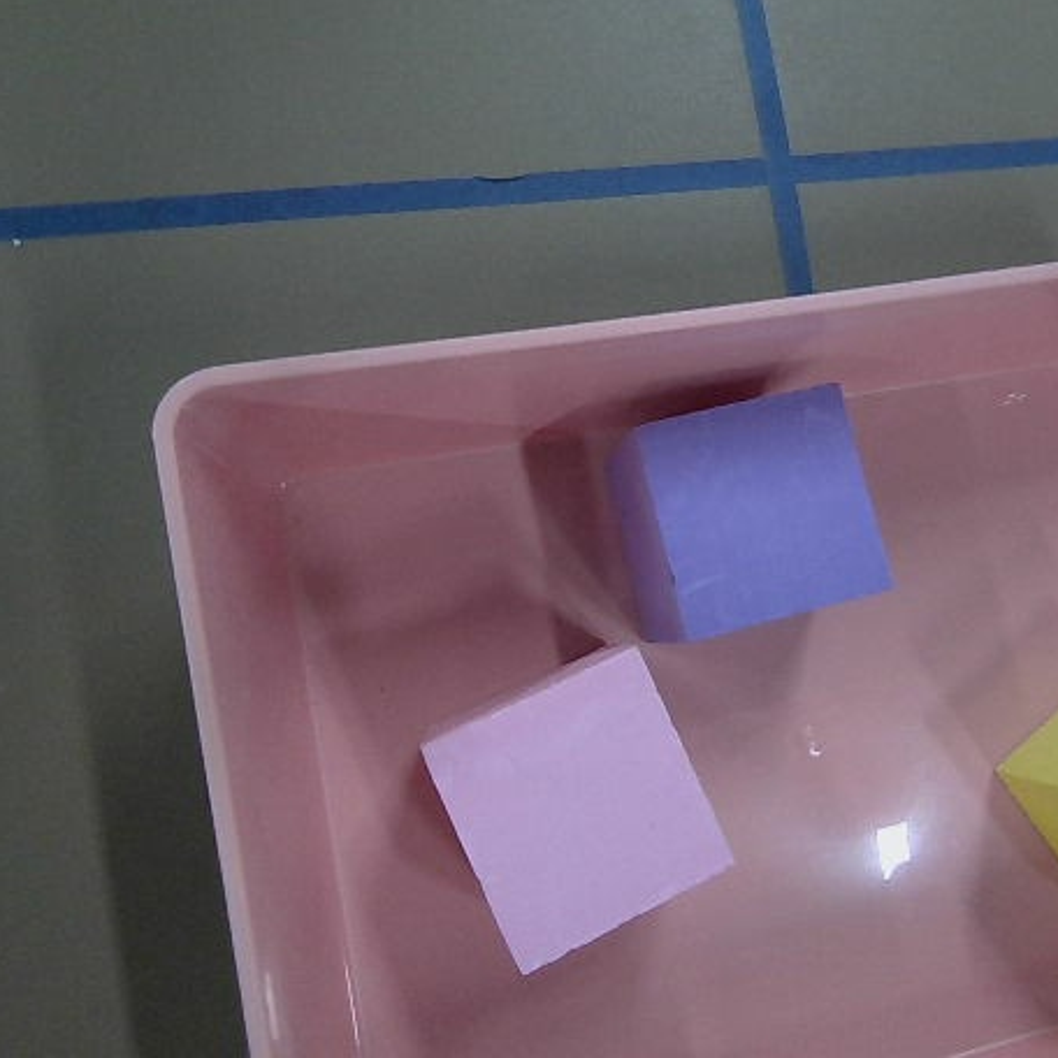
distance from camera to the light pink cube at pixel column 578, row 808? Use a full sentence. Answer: The distance from the camera to the light pink cube at pixel column 578, row 808 is 278 mm.
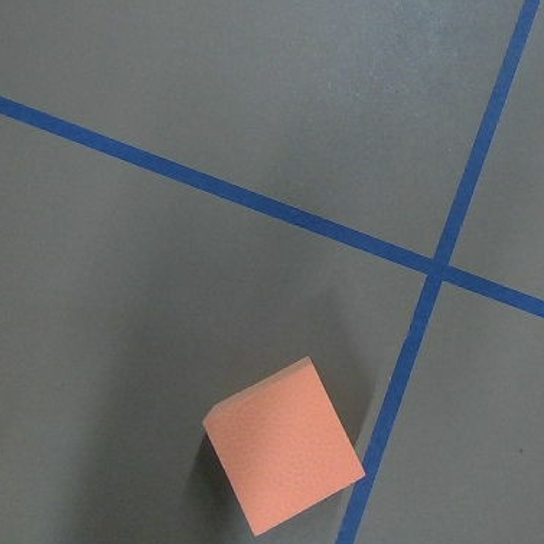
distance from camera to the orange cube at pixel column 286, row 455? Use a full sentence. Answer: The distance from the camera to the orange cube at pixel column 286, row 455 is 325 mm.
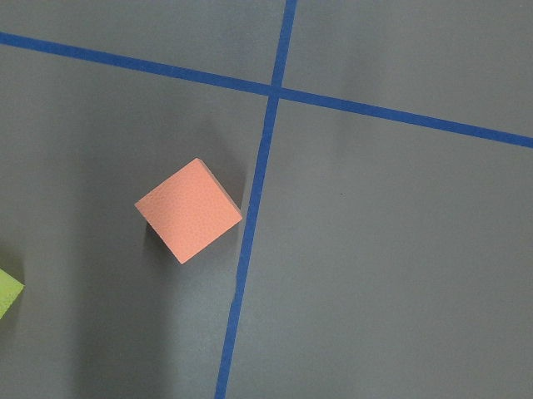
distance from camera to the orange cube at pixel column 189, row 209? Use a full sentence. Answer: The distance from the camera to the orange cube at pixel column 189, row 209 is 300 mm.
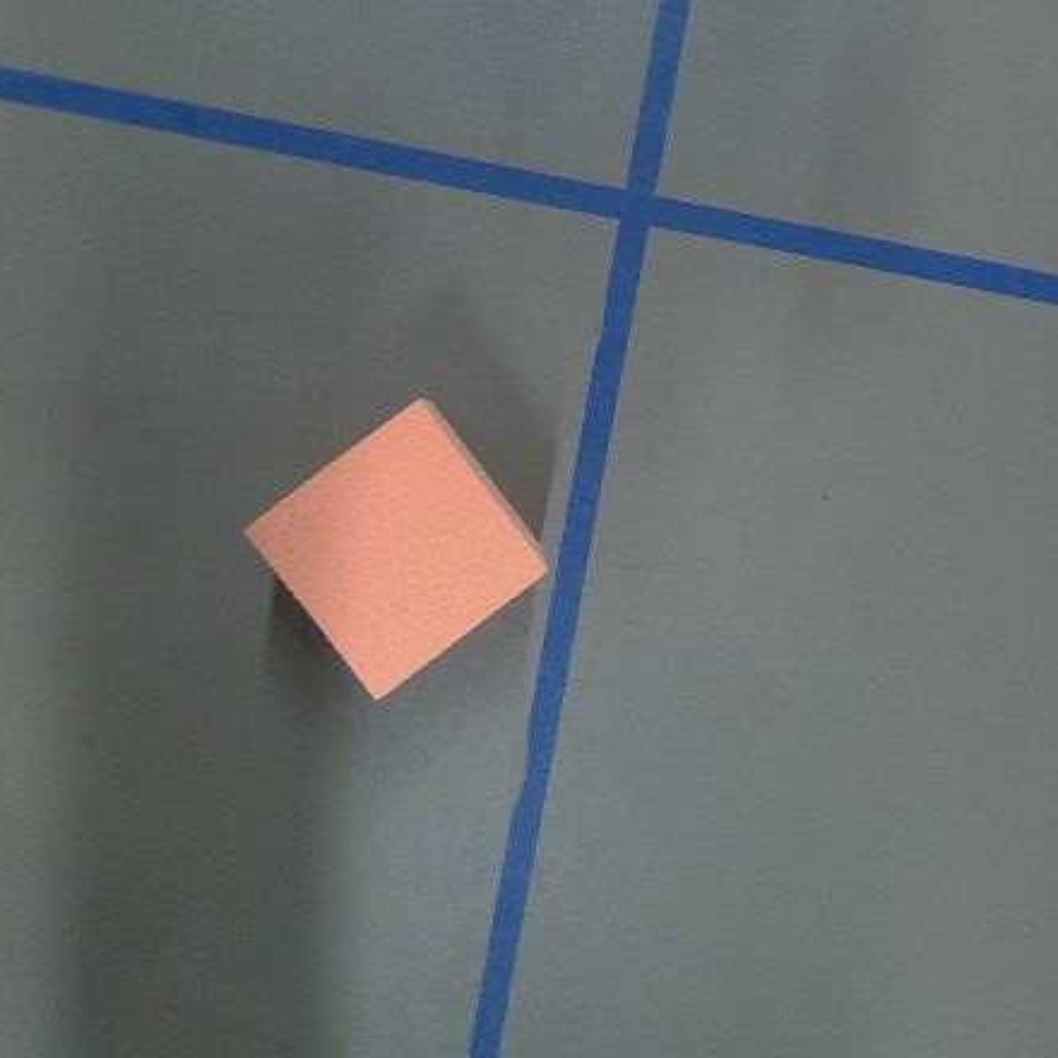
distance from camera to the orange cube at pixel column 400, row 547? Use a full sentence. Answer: The distance from the camera to the orange cube at pixel column 400, row 547 is 307 mm.
